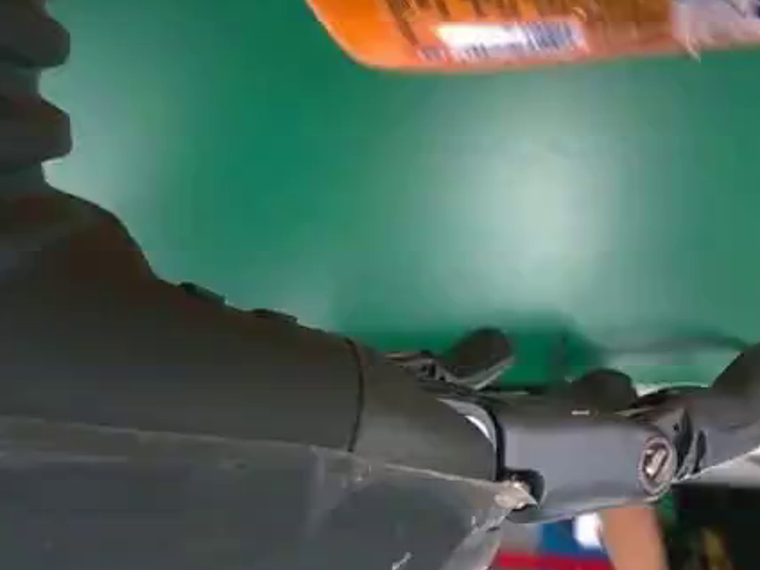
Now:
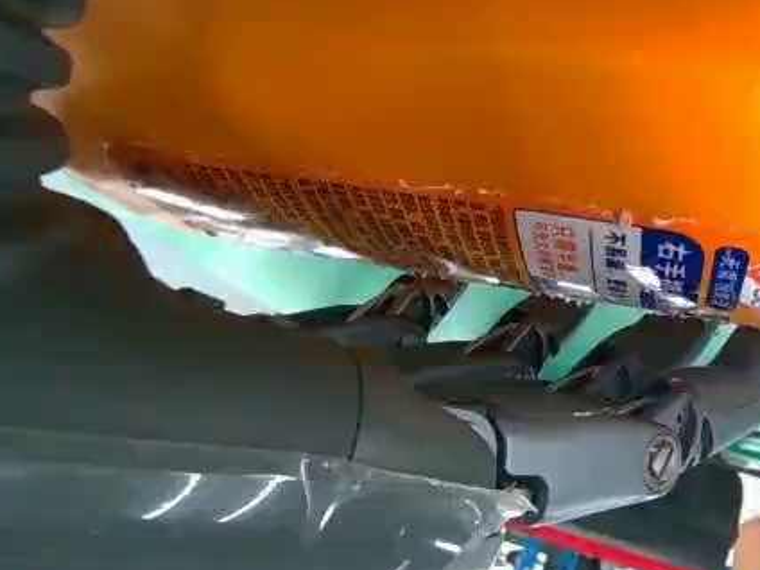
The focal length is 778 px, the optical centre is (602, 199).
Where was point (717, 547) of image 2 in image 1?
hidden
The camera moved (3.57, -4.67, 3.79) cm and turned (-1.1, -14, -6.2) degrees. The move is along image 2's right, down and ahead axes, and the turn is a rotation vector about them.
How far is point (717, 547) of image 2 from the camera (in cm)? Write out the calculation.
In image 1: hidden, so can't triangulate
Depth by eye ≈ 68.3 cm
